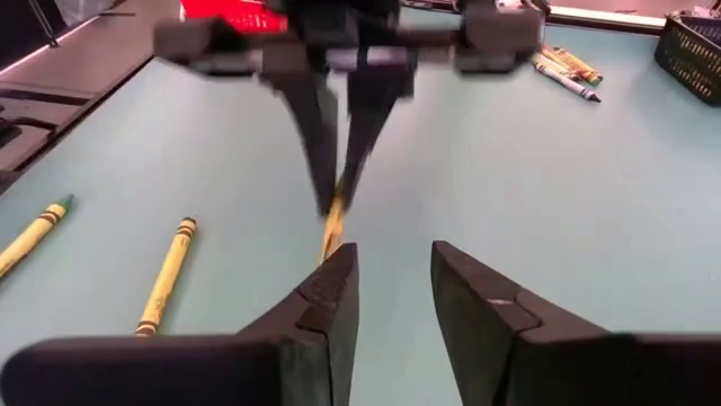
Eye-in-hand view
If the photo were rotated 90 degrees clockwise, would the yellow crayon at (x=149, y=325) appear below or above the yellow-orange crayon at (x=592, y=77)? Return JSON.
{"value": "above"}

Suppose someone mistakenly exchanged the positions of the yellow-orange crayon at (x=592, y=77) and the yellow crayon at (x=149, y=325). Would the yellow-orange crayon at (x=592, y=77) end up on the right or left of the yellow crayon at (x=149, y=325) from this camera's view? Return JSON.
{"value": "left"}

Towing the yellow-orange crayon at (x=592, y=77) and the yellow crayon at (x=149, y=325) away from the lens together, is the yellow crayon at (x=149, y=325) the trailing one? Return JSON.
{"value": "yes"}

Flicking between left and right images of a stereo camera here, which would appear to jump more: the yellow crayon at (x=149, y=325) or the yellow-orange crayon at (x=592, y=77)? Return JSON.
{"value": "the yellow crayon"}

